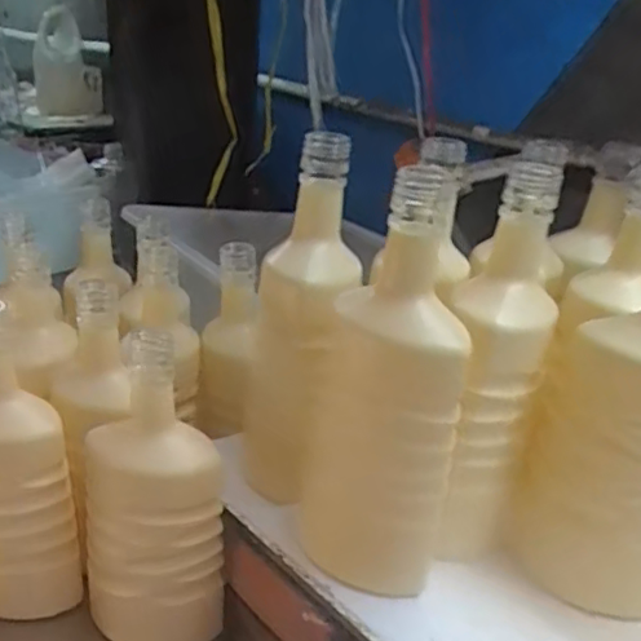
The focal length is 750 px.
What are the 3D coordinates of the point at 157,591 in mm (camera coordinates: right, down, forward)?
(-120, 199, 529)

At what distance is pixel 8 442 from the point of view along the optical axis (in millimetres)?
499

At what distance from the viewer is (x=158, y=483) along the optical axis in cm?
49.1

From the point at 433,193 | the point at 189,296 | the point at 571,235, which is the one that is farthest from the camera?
the point at 189,296

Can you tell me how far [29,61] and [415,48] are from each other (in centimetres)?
71.9

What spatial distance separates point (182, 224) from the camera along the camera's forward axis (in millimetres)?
1075

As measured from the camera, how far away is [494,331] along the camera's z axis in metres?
0.455

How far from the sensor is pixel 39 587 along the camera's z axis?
1.827 ft

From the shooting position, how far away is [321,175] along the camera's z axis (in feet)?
1.710

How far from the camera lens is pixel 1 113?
1291 millimetres

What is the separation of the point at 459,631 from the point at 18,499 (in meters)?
0.319

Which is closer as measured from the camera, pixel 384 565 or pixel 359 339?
pixel 359 339

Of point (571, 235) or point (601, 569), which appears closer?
point (601, 569)

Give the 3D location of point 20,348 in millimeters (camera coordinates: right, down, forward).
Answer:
(-253, 23, 612)

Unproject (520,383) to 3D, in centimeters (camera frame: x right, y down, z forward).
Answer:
(12.6, 4.0, 47.9)

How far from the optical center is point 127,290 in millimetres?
758

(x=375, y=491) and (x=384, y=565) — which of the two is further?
(x=384, y=565)

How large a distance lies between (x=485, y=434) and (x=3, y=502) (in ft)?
1.122

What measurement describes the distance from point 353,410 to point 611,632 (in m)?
0.216

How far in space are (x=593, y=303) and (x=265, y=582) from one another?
1.000ft

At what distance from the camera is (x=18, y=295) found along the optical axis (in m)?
0.623

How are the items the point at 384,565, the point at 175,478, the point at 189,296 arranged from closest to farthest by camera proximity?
1. the point at 175,478
2. the point at 384,565
3. the point at 189,296

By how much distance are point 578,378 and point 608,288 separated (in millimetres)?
87
